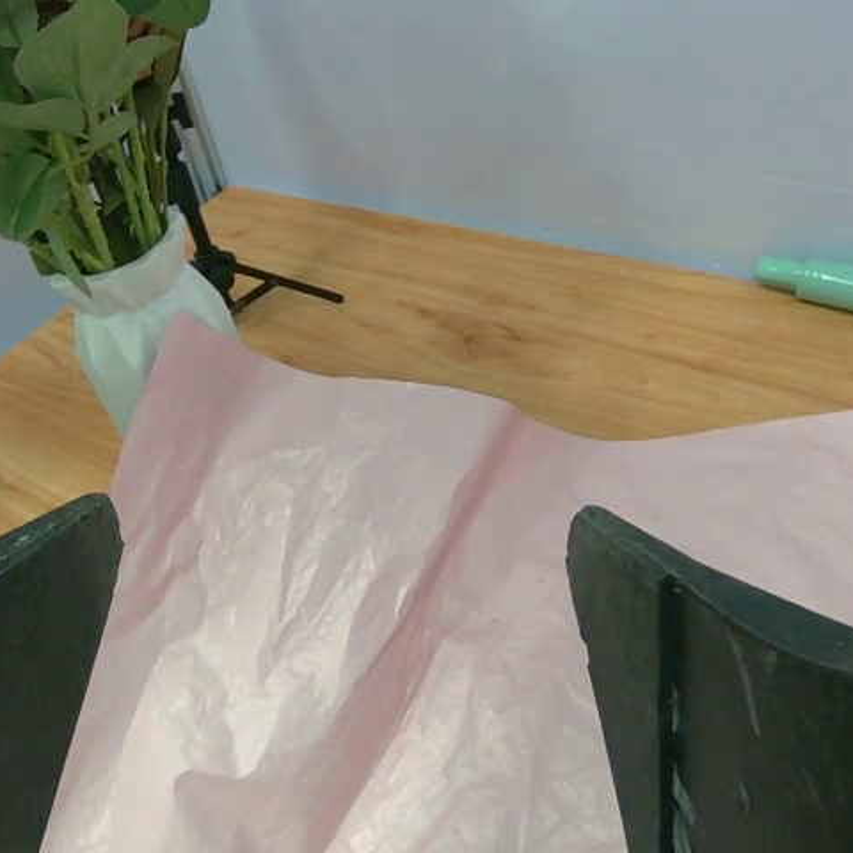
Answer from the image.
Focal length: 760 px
The distance from the fingertips to the leaf located at (55,116) is 0.18 metres.
